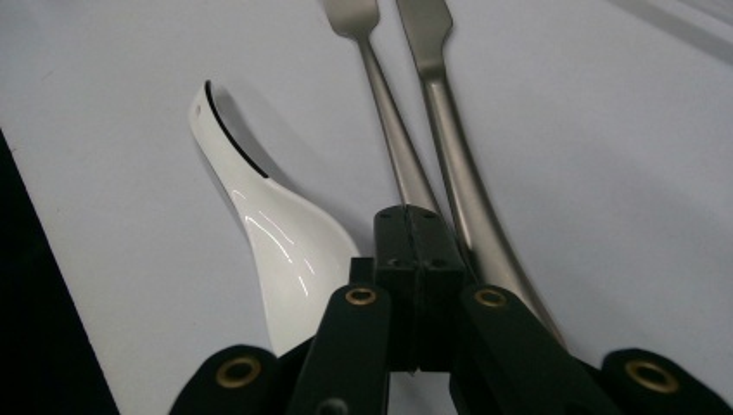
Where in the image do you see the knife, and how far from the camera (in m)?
(458, 163), 0.133 m

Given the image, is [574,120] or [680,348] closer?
[680,348]

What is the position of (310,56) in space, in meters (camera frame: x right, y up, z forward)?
(-0.025, 0.068, 0.168)

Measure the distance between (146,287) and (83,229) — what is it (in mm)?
43

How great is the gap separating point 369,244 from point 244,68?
114 mm

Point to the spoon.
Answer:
[277, 234]

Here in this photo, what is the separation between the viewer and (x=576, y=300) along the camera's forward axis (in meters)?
0.110

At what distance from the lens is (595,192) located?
0.122 metres

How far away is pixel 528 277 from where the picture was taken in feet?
0.374

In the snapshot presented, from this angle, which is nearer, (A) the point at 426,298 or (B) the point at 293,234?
(A) the point at 426,298

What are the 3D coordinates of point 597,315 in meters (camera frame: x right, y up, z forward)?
(0.066, -0.031, 0.107)

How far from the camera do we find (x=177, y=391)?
11.7cm

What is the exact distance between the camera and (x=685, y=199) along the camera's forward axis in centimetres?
11.6

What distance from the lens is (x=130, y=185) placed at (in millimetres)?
154

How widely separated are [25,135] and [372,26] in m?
0.172

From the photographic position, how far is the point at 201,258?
13.5 cm

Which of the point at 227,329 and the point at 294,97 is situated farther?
the point at 294,97

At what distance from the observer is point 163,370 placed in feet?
0.395

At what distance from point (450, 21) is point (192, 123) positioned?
0.388 ft
